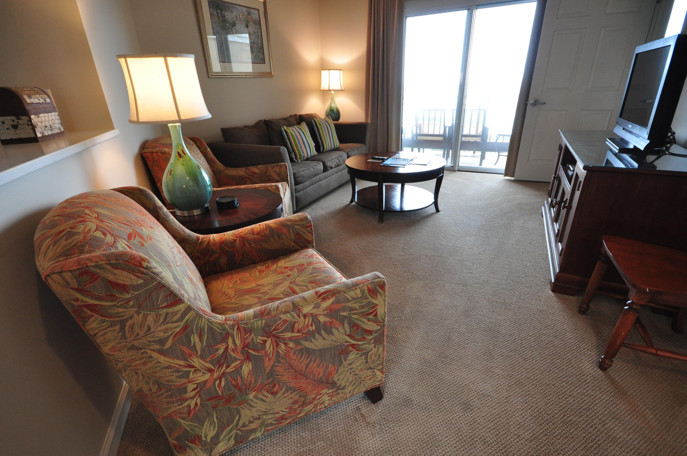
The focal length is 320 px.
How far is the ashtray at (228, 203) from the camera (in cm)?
173.6
